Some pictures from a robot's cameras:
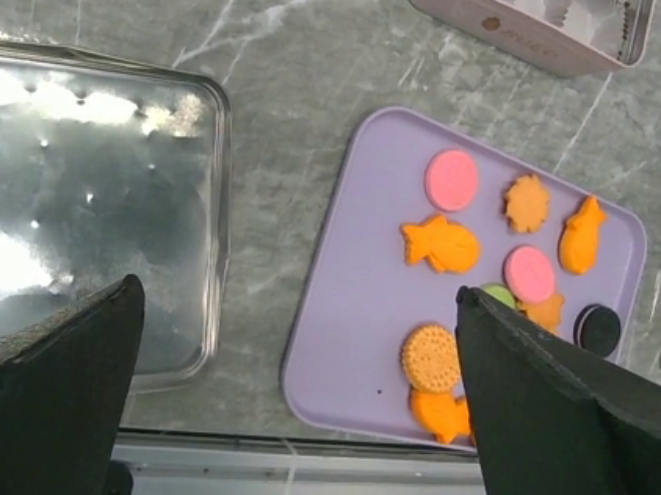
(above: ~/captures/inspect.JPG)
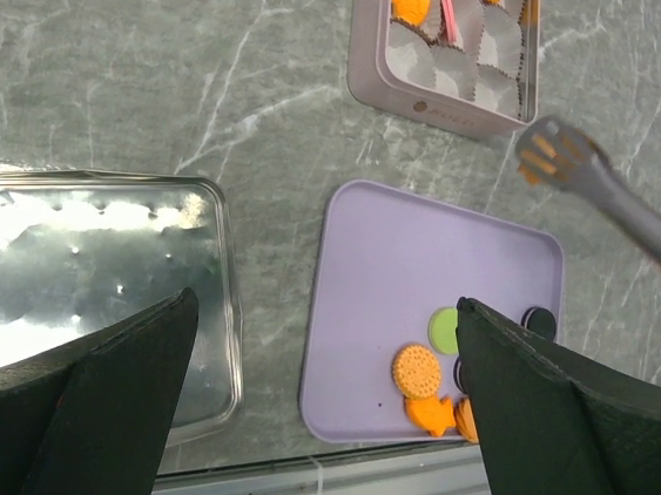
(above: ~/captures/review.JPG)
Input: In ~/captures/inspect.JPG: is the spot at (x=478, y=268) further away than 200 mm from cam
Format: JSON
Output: {"value": true}
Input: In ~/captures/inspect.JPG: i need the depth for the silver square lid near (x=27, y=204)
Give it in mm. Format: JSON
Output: {"value_mm": 324}
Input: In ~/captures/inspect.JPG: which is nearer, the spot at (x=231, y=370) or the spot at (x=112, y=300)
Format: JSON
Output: {"value": "spot at (x=112, y=300)"}
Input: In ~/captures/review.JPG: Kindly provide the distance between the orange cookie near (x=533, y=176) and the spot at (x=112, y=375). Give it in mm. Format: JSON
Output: {"value_mm": 350}
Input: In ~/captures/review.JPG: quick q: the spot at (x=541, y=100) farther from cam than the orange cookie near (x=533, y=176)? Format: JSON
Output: {"value": true}
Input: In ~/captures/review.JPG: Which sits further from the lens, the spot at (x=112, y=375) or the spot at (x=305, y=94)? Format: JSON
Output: {"value": "spot at (x=305, y=94)"}
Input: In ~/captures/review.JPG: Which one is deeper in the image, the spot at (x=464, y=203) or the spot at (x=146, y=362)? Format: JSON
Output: {"value": "spot at (x=464, y=203)"}
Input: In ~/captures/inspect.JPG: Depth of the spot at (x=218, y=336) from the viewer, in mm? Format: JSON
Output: {"value_mm": 383}
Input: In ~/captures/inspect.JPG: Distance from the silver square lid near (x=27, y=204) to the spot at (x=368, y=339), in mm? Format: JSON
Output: {"value_mm": 233}
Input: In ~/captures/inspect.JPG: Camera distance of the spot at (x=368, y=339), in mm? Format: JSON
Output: {"value_mm": 430}
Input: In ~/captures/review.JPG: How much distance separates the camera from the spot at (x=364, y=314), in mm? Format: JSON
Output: {"value_mm": 401}
